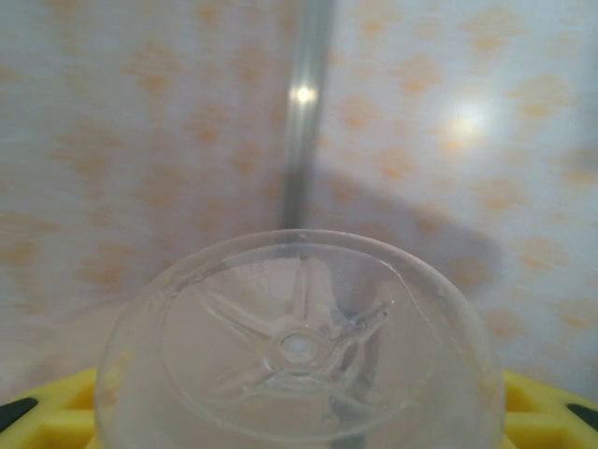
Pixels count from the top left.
Q: How far is point (x=320, y=136) from where the picture was taken?
a: 47.1 inches
b: 5.4 inches
c: 22.9 inches
d: 11.1 inches
A: c: 22.9 inches
Q: Of point (x=542, y=56) and point (x=486, y=179), which sits deeper in the scene?
a: point (x=486, y=179)
b: point (x=542, y=56)
A: a: point (x=486, y=179)
Q: how about point (x=172, y=161), is it farther than 30 inches from the camera
a: No
b: Yes
A: a: No
Q: Which one's nearer, point (x=405, y=143) or point (x=546, y=117)?
a: point (x=405, y=143)
b: point (x=546, y=117)
A: b: point (x=546, y=117)
Q: Need depth of point (x=551, y=167) from the camera.
a: 6.0 inches
b: 3.6 inches
c: 10.1 inches
d: 16.9 inches
A: d: 16.9 inches
Q: Let me check the distance from point (x=542, y=56) to point (x=551, y=167).
a: 2.4 inches
b: 4.9 inches
c: 0.5 inches
d: 1.1 inches
A: b: 4.9 inches
